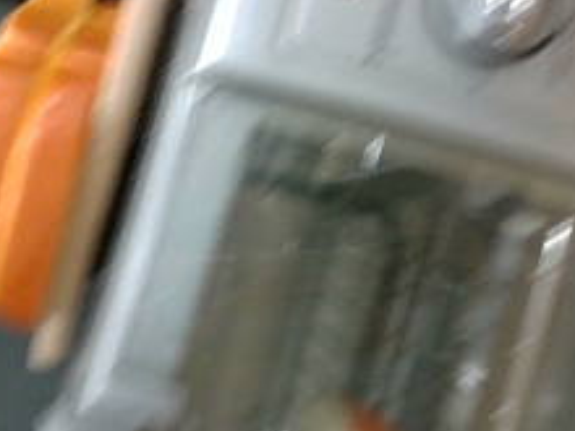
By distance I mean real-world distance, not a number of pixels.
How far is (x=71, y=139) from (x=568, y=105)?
0.154 metres

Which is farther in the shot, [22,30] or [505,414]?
[22,30]

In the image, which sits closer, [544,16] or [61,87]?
[544,16]

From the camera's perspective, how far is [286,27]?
8.54 inches

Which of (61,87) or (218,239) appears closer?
(218,239)

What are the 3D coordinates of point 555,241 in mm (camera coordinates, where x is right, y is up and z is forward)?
(76, -7, 229)

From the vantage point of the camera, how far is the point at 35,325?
0.962 feet

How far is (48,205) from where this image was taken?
10.40 inches

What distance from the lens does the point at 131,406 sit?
0.221 meters

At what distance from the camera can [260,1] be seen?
0.217m

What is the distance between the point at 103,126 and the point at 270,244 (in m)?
0.076

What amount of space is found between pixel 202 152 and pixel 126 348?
0.194 feet

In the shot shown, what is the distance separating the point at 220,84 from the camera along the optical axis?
0.725ft

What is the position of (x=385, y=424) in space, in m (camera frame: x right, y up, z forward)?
(0.032, -0.068, 0.262)

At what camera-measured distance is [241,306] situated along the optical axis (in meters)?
0.237

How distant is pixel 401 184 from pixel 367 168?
0.43 inches

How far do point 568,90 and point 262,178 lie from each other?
8.6cm

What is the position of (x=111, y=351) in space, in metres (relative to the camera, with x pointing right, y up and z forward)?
(-0.050, -0.038, 0.226)

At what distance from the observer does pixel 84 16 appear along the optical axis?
12.34 inches

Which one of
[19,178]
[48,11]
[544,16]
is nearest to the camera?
[544,16]

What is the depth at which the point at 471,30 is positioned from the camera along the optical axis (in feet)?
0.679

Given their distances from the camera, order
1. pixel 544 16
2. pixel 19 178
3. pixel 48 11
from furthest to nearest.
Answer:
pixel 48 11 > pixel 19 178 > pixel 544 16

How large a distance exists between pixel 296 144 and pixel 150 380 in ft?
0.254
